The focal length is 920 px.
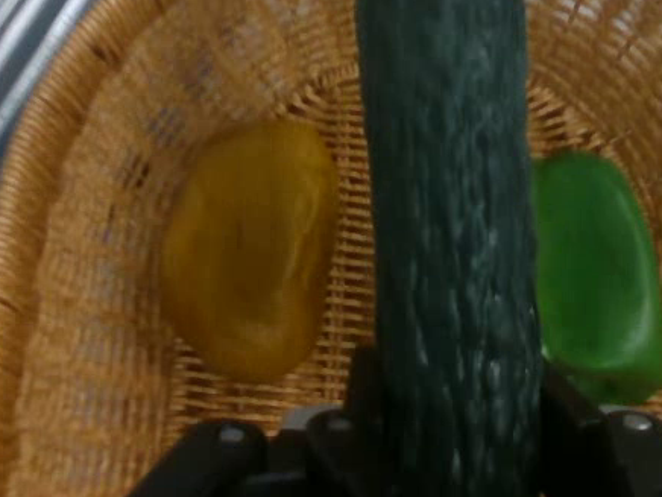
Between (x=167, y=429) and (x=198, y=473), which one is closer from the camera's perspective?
(x=198, y=473)

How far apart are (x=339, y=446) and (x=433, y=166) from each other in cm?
4.5

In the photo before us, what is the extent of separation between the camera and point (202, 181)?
29.9cm

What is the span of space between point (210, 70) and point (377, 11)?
195 millimetres

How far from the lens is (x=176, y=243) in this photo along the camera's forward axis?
0.964 feet

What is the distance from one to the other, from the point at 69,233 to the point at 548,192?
15.8 cm

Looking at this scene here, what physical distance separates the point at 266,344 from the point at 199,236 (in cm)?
4.1

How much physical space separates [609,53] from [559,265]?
0.102 m

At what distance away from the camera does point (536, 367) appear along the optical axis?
0.151m

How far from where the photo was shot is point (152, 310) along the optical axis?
1.049ft

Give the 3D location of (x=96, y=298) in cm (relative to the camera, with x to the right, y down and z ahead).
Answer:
(-8.1, 1.7, 31.3)

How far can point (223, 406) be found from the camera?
1.037ft

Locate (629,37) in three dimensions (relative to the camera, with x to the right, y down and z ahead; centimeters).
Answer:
(10.3, -7.3, 32.1)

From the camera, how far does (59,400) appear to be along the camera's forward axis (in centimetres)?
30.2

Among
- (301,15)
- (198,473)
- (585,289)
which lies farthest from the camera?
(301,15)

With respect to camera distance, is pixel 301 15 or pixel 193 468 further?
pixel 301 15

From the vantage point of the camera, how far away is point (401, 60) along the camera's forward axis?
5.61 inches

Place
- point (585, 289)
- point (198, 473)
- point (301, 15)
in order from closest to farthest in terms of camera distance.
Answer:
1. point (198, 473)
2. point (585, 289)
3. point (301, 15)

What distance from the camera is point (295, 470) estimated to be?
13.6 cm

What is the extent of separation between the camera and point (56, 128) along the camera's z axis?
0.302 m

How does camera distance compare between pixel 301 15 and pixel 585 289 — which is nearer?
pixel 585 289

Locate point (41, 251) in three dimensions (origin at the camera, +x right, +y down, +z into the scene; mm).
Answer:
(-95, 1, 300)

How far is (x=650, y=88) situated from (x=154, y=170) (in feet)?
0.573
